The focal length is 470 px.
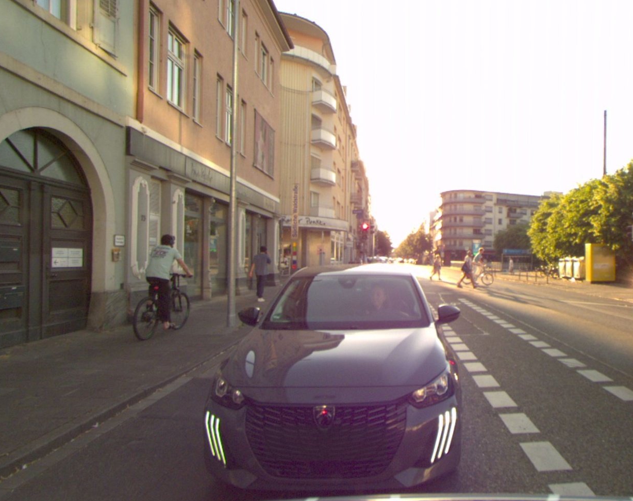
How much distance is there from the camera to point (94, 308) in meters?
9.15

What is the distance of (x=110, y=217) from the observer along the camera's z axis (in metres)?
9.44

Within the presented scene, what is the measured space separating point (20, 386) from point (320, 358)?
4477 mm

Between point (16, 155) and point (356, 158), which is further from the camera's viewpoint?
point (356, 158)

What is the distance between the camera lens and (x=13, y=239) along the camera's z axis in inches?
301

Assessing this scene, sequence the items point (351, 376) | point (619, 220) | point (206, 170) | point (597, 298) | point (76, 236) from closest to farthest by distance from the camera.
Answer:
1. point (351, 376)
2. point (76, 236)
3. point (206, 170)
4. point (597, 298)
5. point (619, 220)

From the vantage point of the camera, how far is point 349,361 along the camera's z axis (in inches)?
131

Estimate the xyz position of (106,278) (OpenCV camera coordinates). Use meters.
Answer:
(-3.66, 0.53, 9.37)

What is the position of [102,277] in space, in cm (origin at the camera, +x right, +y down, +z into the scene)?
(-370, 49, 926)

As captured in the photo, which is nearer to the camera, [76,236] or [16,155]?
[16,155]

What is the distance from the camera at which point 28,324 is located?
791 centimetres

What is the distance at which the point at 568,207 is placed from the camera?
32787 mm

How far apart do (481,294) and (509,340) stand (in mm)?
10400

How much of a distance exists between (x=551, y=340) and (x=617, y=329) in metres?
2.25

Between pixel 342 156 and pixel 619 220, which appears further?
pixel 342 156

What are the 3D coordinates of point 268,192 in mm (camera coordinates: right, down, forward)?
(-1715, -2425, 20336)

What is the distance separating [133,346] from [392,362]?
5958 mm

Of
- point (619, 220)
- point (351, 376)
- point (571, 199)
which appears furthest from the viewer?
point (571, 199)

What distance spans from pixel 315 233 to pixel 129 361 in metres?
33.7

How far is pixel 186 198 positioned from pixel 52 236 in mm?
5192

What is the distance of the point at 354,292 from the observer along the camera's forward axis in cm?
426

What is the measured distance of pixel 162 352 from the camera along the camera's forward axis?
8157mm

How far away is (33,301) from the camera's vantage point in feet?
26.2
